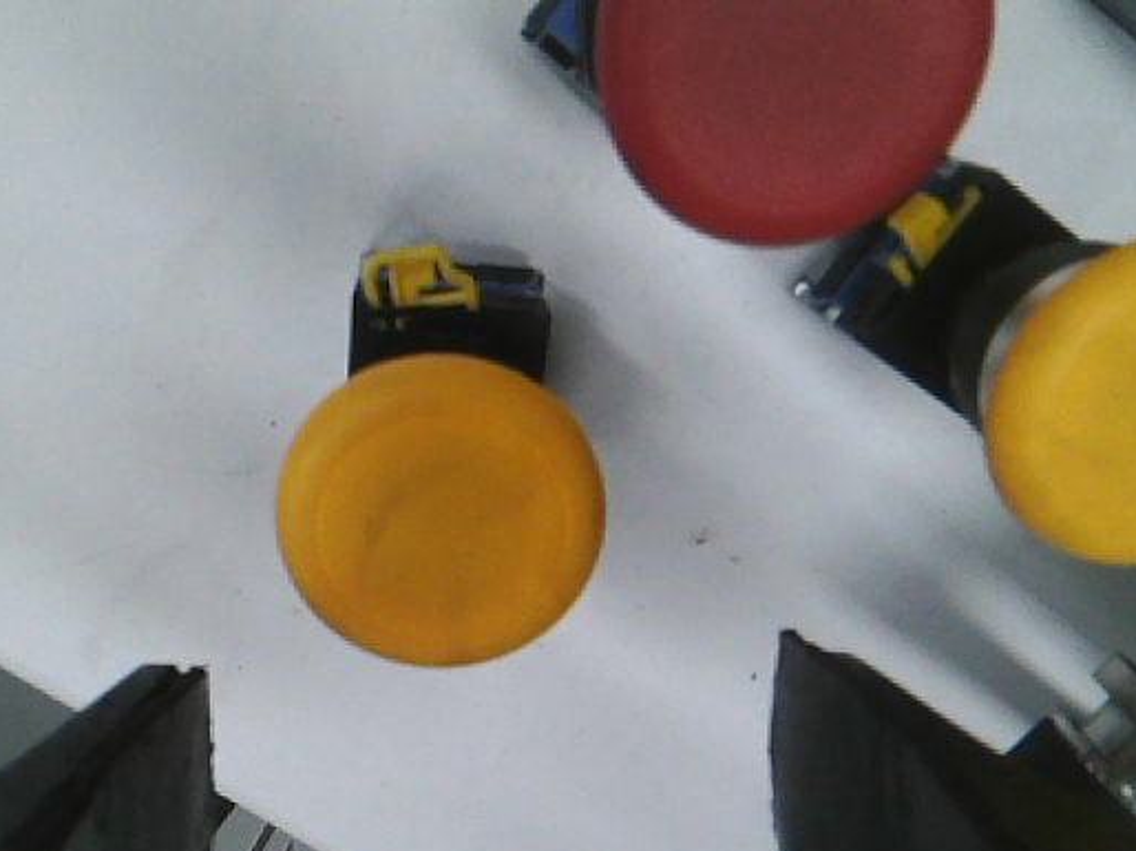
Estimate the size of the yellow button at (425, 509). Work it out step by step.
True size ≈ 3.7 cm
Endpoints: (279, 509), (602, 509)
Size in pixels = 602 − 279 = 323 px
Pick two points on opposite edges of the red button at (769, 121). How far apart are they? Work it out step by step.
True size ≈ 3.5 cm
Endpoints: (608, 121), (962, 121)
Size in pixels = 962 − 608 = 354 px
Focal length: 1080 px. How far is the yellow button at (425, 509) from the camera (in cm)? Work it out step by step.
Depth = focal length × true size / size in pixels = 1080 × 3.7 / 323 = 12.4 cm
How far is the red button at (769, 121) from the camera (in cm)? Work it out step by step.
Depth = focal length × true size / size in pixels = 1080 × 3.5 / 354 = 10.7 cm
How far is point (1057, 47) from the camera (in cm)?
17.6
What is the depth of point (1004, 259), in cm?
15.3
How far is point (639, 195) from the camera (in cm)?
18.3
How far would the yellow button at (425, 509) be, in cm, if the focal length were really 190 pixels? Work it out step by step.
Depth = focal length × true size / size in pixels = 190 × 3.7 / 323 = 2.2 cm
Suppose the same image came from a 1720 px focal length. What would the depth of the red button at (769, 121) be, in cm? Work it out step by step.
Depth = focal length × true size / size in pixels = 1720 × 3.5 / 354 = 17.0 cm
